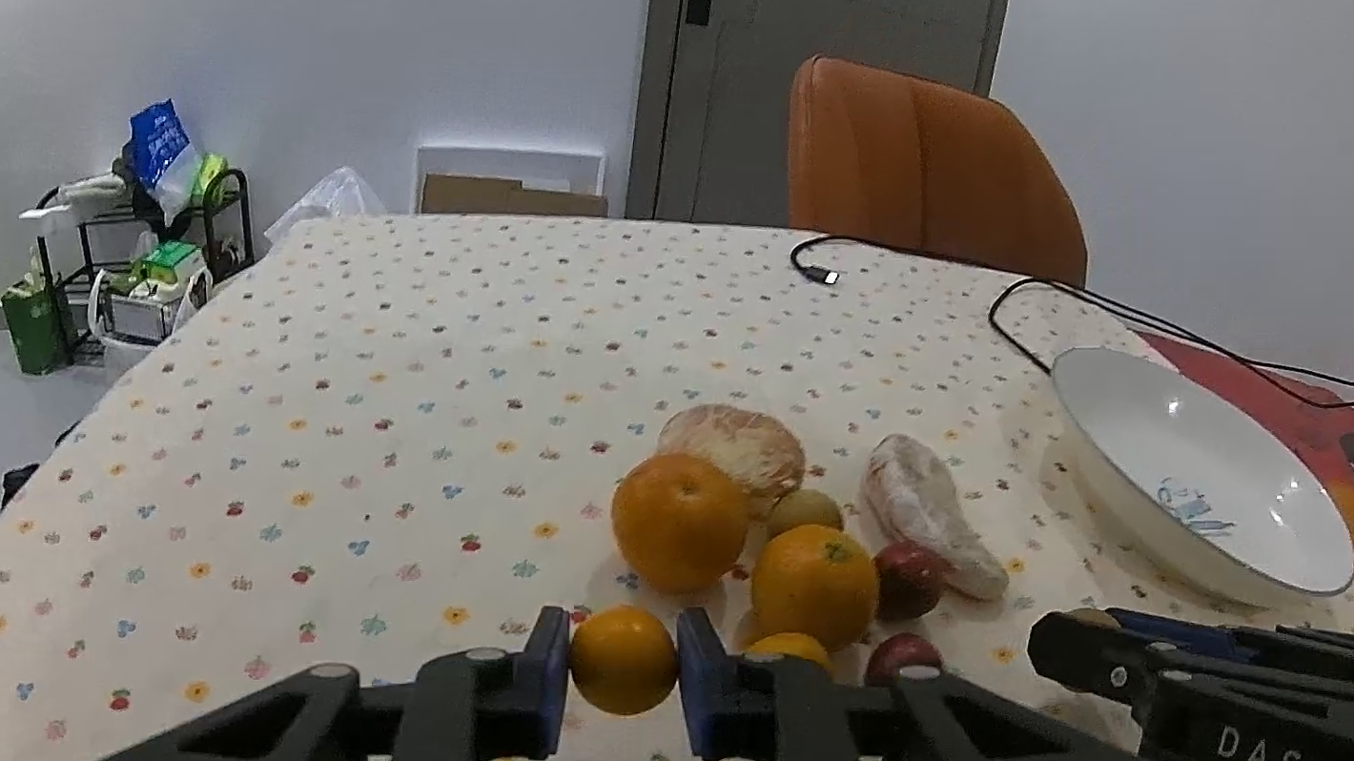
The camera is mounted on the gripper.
[INFO] estimated width of the orange located at (680, 514): 0.041 meters.
